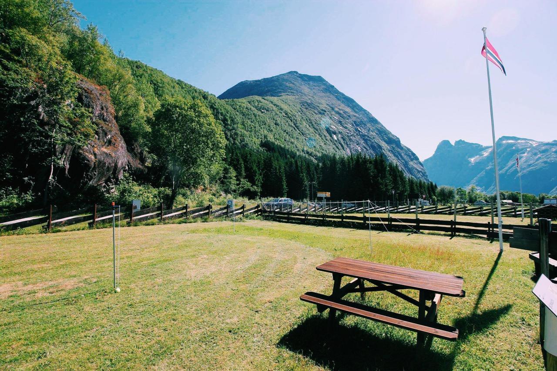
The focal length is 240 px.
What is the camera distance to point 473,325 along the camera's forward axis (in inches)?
176

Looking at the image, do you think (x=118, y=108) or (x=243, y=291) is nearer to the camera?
(x=243, y=291)

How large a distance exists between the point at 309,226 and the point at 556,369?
19.4 metres

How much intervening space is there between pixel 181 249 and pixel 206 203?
24.2 m

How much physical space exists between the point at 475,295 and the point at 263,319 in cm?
511

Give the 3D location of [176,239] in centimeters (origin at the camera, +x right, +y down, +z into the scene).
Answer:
(-521, 276, 1204)

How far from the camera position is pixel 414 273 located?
179 inches

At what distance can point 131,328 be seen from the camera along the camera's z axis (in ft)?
14.3

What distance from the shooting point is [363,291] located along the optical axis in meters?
5.03

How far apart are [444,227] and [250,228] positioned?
1306 centimetres

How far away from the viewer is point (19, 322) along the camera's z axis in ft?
14.3

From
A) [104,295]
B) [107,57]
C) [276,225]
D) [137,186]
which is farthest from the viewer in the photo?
[107,57]

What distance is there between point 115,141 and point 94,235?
654 inches

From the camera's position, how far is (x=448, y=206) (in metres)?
39.3

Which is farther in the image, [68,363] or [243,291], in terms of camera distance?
[243,291]

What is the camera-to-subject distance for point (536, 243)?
3.94 m

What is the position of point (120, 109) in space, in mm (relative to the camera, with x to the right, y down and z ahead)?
(-23328, -11167, 34750)

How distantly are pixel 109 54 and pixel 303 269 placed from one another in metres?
42.9

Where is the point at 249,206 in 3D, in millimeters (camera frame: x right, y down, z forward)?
(-3856, 2884, 31875)

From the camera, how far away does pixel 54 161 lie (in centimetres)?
1762

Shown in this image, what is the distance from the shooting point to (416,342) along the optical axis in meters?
4.06

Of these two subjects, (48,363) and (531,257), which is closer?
(48,363)

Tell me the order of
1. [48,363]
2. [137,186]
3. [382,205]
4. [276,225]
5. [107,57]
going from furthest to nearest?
1. [382,205]
2. [107,57]
3. [137,186]
4. [276,225]
5. [48,363]
